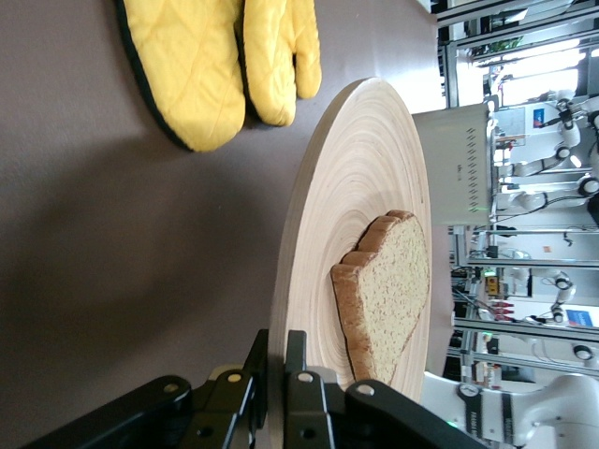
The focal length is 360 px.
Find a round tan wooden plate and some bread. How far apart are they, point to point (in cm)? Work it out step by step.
Round tan wooden plate: at (362, 170), depth ≈ 26.0 cm
Bread: at (381, 280), depth ≈ 27.1 cm
Gap across the image ≈ 8.2 cm
Depth gap = 27.1 - 26.0 = 1.1 cm
Total distance = √(gap across the image² + depth gap²) = √(8.2² + 1.1²) = 8.3 cm
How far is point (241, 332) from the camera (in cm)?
31.1
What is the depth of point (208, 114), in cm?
25.4
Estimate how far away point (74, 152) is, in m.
0.192
